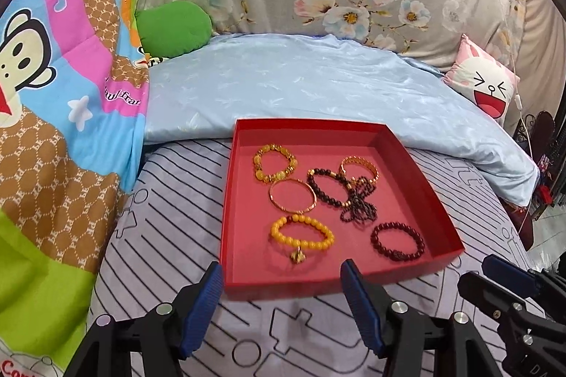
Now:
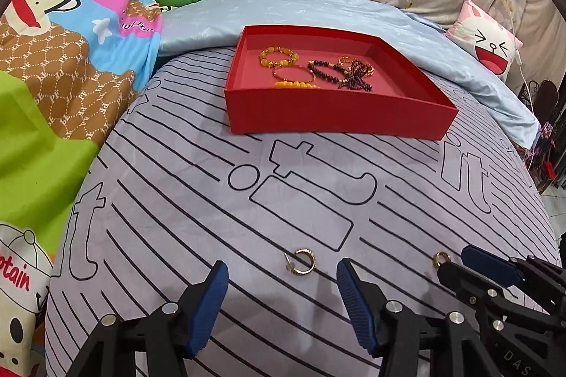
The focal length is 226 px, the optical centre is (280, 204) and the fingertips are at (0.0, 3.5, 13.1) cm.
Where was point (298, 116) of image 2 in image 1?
[296, 287]
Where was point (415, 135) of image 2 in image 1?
[416, 277]
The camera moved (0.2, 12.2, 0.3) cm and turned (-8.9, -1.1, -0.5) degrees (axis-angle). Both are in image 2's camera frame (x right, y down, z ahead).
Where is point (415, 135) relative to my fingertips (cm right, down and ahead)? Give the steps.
Match in image 1: (416, 277)
Lens distortion: too large to triangulate
Estimated depth ≈ 20.7 cm
Right of the camera ≈ 14.8 cm
Down from the camera ≈ -7.5 cm
From the fingertips = (right, down, depth) − fingertips = (14.8, -7.5, 20.7) − (0.0, 3.5, 13.1) = (14.8, -11.0, 7.6) cm
Between the fingers? no
